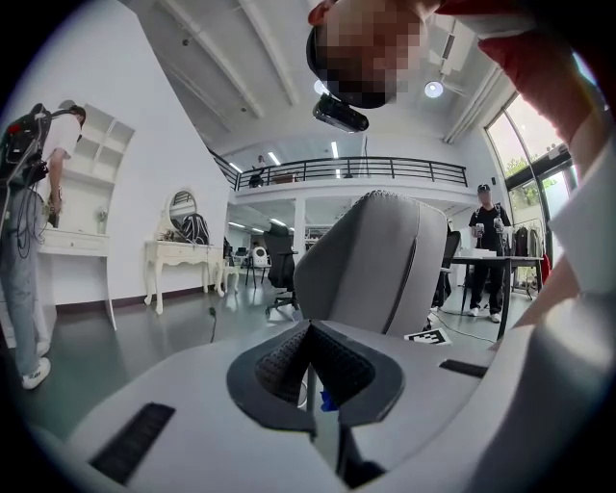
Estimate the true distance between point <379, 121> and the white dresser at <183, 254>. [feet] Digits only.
16

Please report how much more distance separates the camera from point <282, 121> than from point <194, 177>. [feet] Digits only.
6

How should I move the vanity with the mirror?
Lift it with a helper by its solid frame, keeping the mirror steady and not dragging its curved legs.

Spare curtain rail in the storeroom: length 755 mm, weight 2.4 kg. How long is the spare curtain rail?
The spare curtain rail is 755 mm long.

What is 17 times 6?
It's 102.

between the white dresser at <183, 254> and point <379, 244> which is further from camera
white dresser at <183, 254>

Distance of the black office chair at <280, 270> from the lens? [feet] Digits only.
5

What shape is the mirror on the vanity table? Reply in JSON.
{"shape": "oval"}

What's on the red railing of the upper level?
The railing is black, not red.

